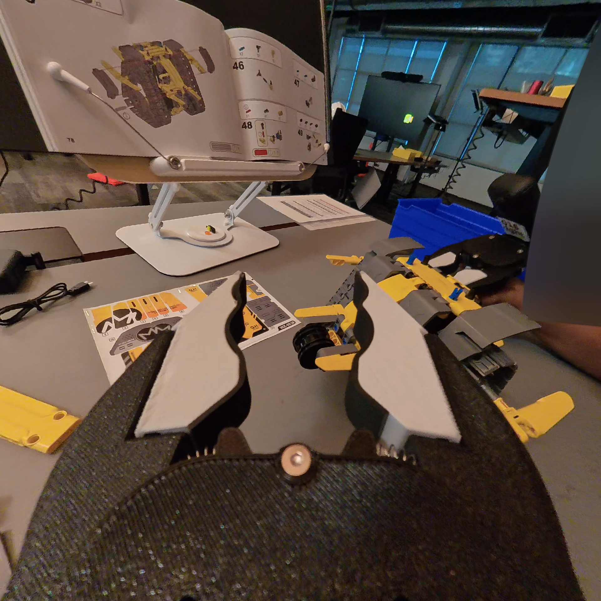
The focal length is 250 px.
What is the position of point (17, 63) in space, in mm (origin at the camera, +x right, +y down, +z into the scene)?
(-198, -166, 176)

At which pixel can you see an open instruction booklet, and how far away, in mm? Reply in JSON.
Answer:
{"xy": [162, 81], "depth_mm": 236}

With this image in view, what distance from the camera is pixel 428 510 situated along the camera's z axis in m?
0.045

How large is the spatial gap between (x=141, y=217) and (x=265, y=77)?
0.307m

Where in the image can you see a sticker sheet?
[182, 312]

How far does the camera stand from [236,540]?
0.137 feet

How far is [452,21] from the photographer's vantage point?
433.2 cm

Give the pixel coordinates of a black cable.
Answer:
(39, 299)

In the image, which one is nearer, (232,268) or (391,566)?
(391,566)

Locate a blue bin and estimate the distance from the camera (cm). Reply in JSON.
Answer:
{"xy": [439, 221], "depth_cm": 47.5}

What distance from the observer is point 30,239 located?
1.090ft

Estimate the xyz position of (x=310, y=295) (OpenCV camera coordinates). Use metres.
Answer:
(0.015, -0.007, 0.364)

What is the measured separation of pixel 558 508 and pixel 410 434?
259mm

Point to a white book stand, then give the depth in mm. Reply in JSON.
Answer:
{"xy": [198, 243], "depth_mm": 398}

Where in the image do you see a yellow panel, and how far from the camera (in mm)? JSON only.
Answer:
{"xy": [29, 419], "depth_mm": 167}

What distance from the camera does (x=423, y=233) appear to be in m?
0.507

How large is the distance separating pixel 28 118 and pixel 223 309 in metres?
0.230

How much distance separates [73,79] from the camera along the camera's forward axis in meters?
0.189

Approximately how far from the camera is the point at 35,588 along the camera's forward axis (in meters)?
0.040

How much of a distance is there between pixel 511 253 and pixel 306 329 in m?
0.282

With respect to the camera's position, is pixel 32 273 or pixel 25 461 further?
pixel 32 273

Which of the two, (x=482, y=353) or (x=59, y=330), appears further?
(x=59, y=330)

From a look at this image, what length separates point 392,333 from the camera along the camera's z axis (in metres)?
0.091
